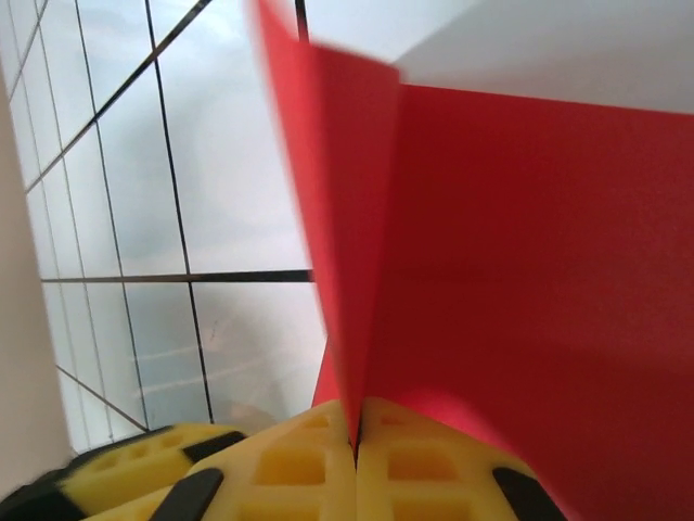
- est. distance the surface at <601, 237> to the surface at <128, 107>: 23cm
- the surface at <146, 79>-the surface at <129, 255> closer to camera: the surface at <146, 79>
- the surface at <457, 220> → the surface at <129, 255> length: 22cm
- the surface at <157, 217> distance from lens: 21cm
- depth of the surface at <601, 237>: 7cm
